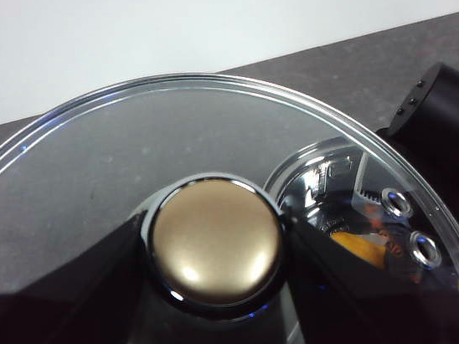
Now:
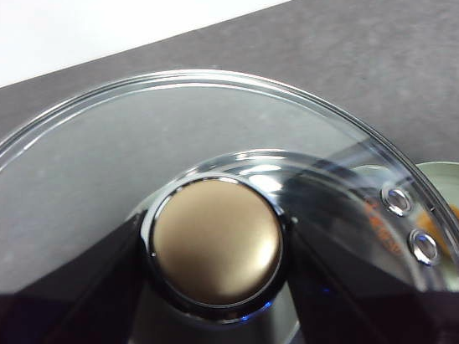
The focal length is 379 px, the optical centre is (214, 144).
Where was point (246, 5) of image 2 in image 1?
[369, 26]
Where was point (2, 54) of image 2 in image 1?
[166, 60]
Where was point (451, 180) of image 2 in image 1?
out of view
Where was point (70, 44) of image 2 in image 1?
[215, 55]
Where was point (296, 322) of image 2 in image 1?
moved
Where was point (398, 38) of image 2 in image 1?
out of view
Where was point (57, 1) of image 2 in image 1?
[211, 19]
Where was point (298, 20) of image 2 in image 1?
[421, 40]
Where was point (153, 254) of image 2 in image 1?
moved
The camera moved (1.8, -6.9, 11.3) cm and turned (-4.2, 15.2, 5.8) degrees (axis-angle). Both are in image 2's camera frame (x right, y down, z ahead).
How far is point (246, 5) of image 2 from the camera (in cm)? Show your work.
Same point in image 1: (369, 26)
Lens distortion: small
Corrected for the turn = (369, 26) rotated by (4.2, -15.2, -5.8) degrees = (250, -6)
Disparity in y = -6 - 5 = -11 px
Pixels from centre = -6 - 144 = -150 px
Depth = (focal length * move down - pixels from centre * move ahead) / disparity = (379 * (-6.9) - (-150) * 11.3) / (-11) = (-2615.1 - (-1695)) / (-11) = -920.1 / (-11) = 83.6 cm
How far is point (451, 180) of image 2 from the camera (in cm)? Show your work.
Same point in image 1: out of view, so can't triangulate
Depth ≈ 48.6 cm
